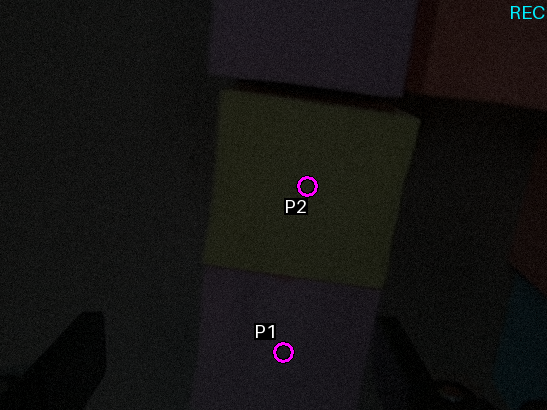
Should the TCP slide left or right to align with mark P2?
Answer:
Right.
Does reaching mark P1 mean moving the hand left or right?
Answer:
Right.
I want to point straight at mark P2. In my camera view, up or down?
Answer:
Up.
